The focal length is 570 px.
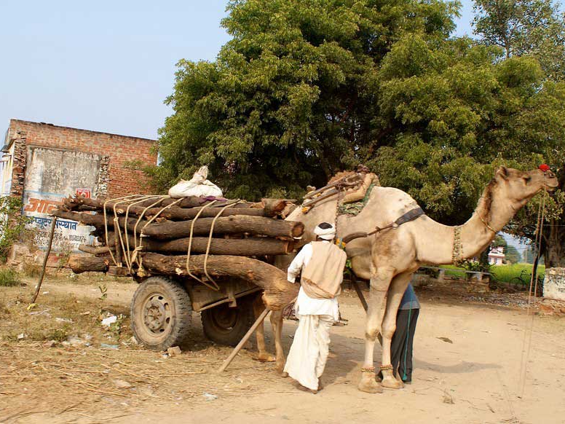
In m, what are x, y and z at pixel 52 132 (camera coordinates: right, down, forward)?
(-7.05, -2.45, 17.49)

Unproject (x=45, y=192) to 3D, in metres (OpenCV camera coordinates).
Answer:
(-6.80, -0.55, 16.35)

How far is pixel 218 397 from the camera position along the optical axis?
17.9ft

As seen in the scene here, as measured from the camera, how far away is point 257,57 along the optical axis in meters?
15.1

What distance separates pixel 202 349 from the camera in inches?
300

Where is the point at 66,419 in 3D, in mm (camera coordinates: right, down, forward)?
(-1701, 1632, 4493)

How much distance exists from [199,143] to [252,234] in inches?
352

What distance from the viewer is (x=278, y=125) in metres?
14.8

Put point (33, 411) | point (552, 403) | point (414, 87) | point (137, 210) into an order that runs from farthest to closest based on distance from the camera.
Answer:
point (414, 87) → point (137, 210) → point (552, 403) → point (33, 411)

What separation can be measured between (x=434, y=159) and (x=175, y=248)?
8391 millimetres

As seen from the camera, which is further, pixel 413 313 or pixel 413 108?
pixel 413 108

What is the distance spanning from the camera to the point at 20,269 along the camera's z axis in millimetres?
15042

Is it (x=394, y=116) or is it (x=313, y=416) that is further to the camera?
(x=394, y=116)

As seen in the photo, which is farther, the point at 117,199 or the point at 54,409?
the point at 117,199

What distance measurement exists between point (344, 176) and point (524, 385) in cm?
339

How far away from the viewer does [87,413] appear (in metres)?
4.68

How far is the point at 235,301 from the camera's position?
7141mm

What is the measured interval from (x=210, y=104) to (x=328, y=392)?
9.50 metres

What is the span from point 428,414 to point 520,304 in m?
13.6

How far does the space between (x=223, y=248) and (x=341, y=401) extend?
7.07 ft

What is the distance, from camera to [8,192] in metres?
17.1

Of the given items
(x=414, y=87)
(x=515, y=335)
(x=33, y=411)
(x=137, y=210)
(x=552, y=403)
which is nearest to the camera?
(x=33, y=411)

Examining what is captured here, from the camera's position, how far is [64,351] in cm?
645
